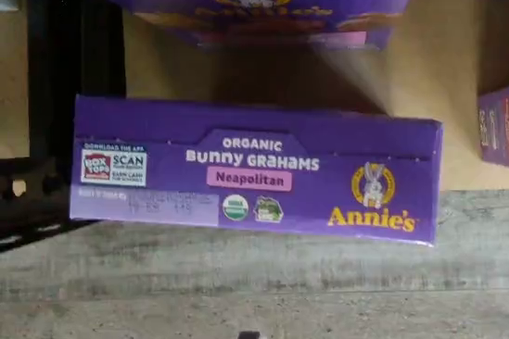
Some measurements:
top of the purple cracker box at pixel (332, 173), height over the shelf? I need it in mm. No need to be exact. About 203 mm.
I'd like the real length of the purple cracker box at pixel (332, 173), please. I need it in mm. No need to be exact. About 134 mm.
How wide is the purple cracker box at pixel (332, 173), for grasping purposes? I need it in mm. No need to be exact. About 44 mm.
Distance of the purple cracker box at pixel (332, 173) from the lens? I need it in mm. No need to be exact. About 202 mm.
